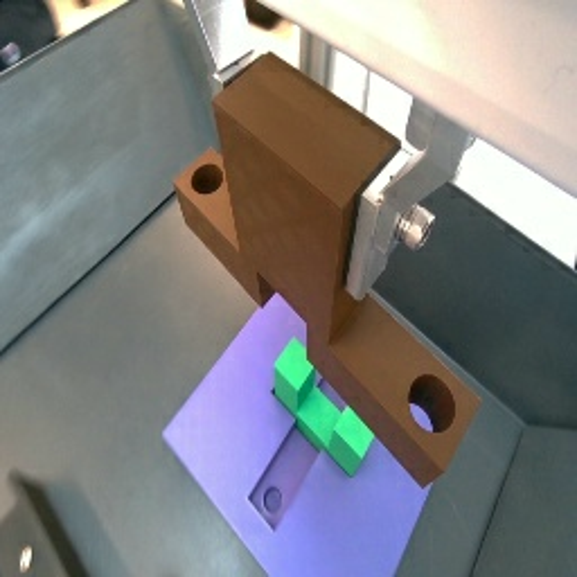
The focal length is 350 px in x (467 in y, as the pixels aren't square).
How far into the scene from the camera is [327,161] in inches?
4.41

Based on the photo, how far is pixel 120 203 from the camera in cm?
51.5

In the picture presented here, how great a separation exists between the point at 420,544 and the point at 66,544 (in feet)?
1.190

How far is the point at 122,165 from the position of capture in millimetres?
517

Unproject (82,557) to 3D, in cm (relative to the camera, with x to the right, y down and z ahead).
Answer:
(-20.5, 20.8, 35.7)

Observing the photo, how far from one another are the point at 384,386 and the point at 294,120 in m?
0.094

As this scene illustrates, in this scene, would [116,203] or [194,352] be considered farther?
[116,203]

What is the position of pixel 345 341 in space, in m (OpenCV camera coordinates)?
(0.030, 0.019, 0.166)

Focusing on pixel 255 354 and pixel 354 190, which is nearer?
pixel 354 190

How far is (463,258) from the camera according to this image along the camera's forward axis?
40.0 cm

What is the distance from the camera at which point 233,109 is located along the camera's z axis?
4.93 inches

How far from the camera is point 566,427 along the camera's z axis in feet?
1.260

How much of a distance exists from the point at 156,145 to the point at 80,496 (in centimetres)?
37.6

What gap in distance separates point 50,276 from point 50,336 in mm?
62

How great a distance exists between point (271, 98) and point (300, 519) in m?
0.294

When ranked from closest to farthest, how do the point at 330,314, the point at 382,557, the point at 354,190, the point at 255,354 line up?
the point at 354,190 → the point at 330,314 → the point at 382,557 → the point at 255,354

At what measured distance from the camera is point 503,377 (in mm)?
416

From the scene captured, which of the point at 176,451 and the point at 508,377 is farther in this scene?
the point at 508,377

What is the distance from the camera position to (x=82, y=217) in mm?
490

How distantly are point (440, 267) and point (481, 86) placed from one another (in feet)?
1.288

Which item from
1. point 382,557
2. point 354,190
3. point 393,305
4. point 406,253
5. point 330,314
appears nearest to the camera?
point 354,190

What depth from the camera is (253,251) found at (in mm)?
171

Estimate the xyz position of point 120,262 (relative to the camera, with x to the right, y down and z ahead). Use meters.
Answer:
(-0.234, -0.028, 0.508)
